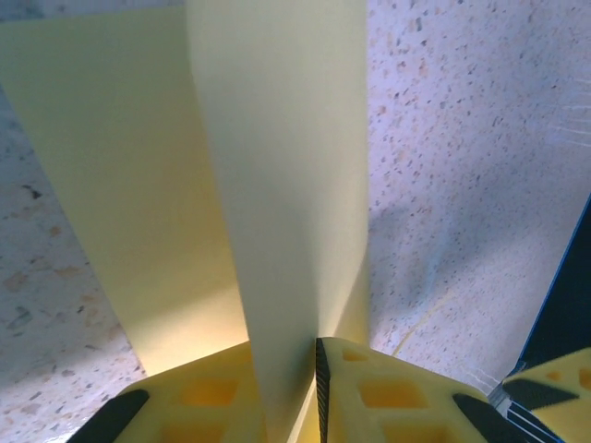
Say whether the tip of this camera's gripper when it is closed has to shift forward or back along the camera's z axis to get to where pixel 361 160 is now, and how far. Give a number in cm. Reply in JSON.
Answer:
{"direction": "forward", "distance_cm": 3.8}

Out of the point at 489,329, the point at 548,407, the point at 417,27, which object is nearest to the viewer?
the point at 417,27

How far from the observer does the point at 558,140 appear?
0.959ft

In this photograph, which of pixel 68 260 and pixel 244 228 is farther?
pixel 244 228

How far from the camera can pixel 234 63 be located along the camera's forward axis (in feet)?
0.284

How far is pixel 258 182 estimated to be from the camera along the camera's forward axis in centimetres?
10.3

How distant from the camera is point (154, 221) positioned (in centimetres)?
8.6

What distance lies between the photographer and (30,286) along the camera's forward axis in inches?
2.93

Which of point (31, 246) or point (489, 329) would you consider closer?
point (31, 246)

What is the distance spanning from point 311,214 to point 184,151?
0.051 m

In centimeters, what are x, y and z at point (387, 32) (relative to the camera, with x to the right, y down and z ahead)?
(3.0, -6.2, 11.8)

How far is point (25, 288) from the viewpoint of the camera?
7.4 centimetres

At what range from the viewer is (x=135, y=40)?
2.79 inches

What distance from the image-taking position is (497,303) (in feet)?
1.112

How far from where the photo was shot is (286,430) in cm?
8.6

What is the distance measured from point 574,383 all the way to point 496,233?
134mm

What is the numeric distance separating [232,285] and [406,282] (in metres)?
0.116

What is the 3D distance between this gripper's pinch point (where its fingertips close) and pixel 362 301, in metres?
0.079

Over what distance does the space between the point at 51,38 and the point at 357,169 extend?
0.316ft

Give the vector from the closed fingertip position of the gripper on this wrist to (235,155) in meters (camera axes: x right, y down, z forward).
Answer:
(-0.017, -0.051, 0.002)

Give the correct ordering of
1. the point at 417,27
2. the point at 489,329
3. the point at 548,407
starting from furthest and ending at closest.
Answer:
the point at 489,329 > the point at 548,407 > the point at 417,27

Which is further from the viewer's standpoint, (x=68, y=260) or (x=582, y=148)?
(x=582, y=148)

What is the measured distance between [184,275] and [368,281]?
9.4cm

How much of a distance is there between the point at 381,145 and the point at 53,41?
106 mm

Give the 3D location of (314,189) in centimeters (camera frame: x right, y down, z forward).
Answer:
(0.6, -1.0, 11.9)

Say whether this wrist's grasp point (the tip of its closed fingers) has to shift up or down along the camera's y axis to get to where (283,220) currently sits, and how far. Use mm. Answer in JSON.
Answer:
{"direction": "up", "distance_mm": 35}

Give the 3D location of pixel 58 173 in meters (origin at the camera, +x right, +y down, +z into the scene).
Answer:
(-0.047, -0.009, 0.070)
